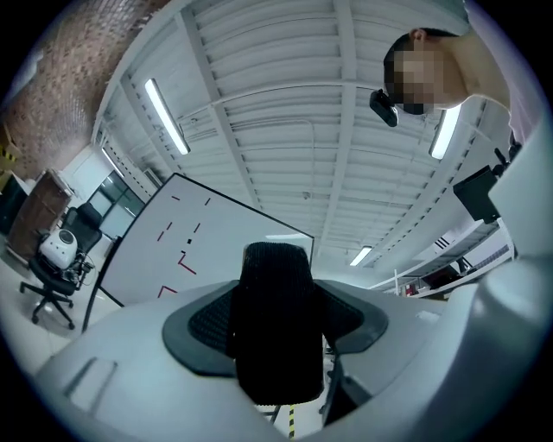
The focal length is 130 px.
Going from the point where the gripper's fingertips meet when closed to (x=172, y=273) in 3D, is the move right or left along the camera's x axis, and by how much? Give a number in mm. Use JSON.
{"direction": "left", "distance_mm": 555}

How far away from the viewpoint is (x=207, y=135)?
1.787 m

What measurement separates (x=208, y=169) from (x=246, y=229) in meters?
2.273

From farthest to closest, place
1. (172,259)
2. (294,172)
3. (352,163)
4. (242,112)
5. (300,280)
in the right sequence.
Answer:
(294,172) > (352,163) > (242,112) > (172,259) > (300,280)

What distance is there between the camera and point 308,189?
7.435 feet

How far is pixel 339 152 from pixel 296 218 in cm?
188.2

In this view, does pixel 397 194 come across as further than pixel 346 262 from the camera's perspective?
No

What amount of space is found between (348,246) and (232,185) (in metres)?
3.574

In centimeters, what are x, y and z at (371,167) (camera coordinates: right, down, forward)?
(136.9, -75.3, 156.7)

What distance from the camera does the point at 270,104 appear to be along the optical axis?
1273 millimetres

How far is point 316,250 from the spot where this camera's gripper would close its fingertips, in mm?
4286

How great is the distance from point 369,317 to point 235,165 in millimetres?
2230

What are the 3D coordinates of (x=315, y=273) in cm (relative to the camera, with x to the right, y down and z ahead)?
(126.9, 174.3, 391.0)

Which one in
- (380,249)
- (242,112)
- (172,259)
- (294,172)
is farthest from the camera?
(380,249)

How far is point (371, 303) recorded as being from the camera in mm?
66

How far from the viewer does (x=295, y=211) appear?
287.8cm

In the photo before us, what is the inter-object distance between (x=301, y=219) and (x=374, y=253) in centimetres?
261.1

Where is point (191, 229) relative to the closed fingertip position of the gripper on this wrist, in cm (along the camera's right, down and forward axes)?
(-51.3, 0.7, 58.7)

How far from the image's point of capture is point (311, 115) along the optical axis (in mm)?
1280

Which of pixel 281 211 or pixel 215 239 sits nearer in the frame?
pixel 215 239

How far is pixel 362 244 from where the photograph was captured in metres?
3.322

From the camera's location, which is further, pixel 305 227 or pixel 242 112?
pixel 305 227

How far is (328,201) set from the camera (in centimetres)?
236.7

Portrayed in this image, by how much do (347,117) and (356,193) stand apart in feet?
4.347

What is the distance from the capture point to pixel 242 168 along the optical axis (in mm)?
2090

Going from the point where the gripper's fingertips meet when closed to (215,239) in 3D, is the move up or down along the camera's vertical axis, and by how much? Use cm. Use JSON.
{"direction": "down", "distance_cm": 7.0}

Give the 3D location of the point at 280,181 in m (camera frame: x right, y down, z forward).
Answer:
(0.075, -0.673, 2.286)
